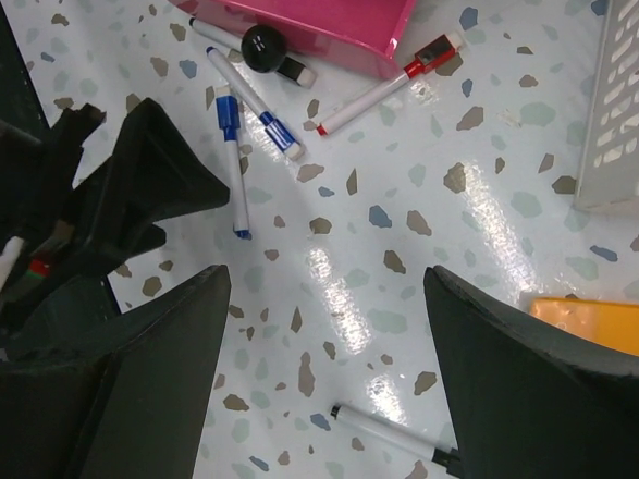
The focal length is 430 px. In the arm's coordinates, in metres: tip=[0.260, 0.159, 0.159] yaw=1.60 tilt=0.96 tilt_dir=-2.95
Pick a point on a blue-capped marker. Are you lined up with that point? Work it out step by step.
Blue-capped marker: at (274, 130)
Where the gripper would land, going straight down: (378, 263)
Error right in the picture ≈ -0.070 m
Error up in the picture ≈ 0.094 m
Picture right, in the arm's axes = (cos(yaw), sin(yaw)) = (cos(1.60), sin(1.60)) = (-0.029, 1.000)
Picture up, in the arm's axes = (-sin(yaw), cos(yaw)) = (-1.000, -0.029)
Move = error right × picture right + error up × picture up = -0.070 × (-0.029, 1.000) + 0.094 × (-1.000, -0.029) = (-0.092, -0.073) m
Goal = tip + move = (0.260, 0.159) + (-0.092, -0.073) = (0.168, 0.086) m
Length of the move = √((-0.092)² + (-0.073)²) = 0.117 m
Lined up (within 0.02 m)? 0.117 ≥ 0.02, so no
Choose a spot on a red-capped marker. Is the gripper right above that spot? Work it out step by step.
Red-capped marker: at (444, 48)
Where the gripper would land, going straight down: (378, 263)
Error right in the picture ≈ 0.047 m
Error up in the picture ≈ 0.139 m
Picture right, in the arm's axes = (cos(yaw), sin(yaw)) = (cos(1.60), sin(1.60)) = (-0.029, 1.000)
Picture up, in the arm's axes = (-sin(yaw), cos(yaw)) = (-1.000, -0.029)
Move = error right × picture right + error up × picture up = 0.047 × (-0.029, 1.000) + 0.139 × (-1.000, -0.029) = (-0.140, 0.043) m
Goal = tip + move = (0.260, 0.159) + (-0.140, 0.043) = (0.120, 0.202) m
Length of the move = √((-0.140)² + 0.043²) = 0.146 m
Lined up (within 0.02 m)? 0.146 ≥ 0.02, so no
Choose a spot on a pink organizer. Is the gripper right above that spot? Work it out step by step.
Pink organizer: at (340, 10)
Where the gripper would land, going straight down: (378, 263)
Error right in the picture ≈ -0.022 m
Error up in the picture ≈ 0.174 m
Picture right, in the arm's axes = (cos(yaw), sin(yaw)) = (cos(1.60), sin(1.60)) = (-0.029, 1.000)
Picture up, in the arm's axes = (-sin(yaw), cos(yaw)) = (-1.000, -0.029)
Move = error right × picture right + error up × picture up = -0.022 × (-0.029, 1.000) + 0.174 × (-1.000, -0.029) = (-0.173, -0.027) m
Goal = tip + move = (0.260, 0.159) + (-0.173, -0.027) = (0.087, 0.132) m
Length of the move = √((-0.173)² + (-0.027)²) = 0.175 m
Lined up (within 0.02 m)? 0.175 ≥ 0.02, so no
